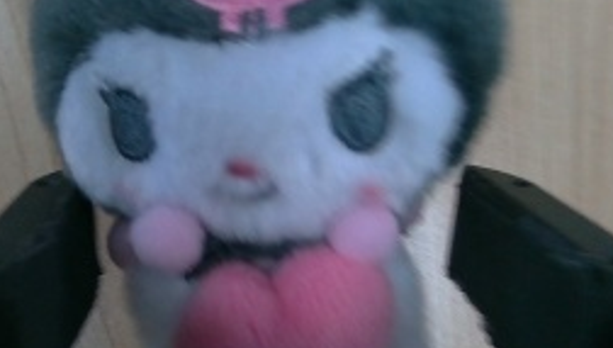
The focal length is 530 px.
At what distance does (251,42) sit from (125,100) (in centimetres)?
1.7

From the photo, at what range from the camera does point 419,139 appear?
0.068 m

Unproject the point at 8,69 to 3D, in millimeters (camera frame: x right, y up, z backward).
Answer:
(-63, 22, -104)

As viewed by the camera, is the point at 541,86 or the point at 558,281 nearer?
the point at 558,281

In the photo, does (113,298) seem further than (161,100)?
Yes

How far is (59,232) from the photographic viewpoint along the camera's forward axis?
0.230 ft

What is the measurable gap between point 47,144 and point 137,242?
58mm

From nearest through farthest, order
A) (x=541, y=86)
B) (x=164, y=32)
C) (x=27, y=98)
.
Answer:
(x=164, y=32) → (x=27, y=98) → (x=541, y=86)

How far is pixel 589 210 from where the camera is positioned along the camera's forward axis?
0.443 feet

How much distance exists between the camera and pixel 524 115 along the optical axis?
0.128 m

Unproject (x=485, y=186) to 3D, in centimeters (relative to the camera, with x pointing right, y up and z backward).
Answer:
(2.9, -0.2, -9.2)

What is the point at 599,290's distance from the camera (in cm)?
6.8

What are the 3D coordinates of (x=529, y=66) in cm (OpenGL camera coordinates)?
(4.9, 2.4, -12.6)

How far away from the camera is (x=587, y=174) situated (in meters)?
0.133

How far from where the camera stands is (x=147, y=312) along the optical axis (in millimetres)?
68

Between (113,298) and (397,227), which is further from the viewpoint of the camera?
(113,298)

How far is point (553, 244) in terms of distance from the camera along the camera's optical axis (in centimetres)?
7.5

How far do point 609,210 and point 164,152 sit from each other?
115mm

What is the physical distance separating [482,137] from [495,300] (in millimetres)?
50

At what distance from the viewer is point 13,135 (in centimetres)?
10.6

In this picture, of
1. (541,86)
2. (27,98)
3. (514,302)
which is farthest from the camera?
(541,86)
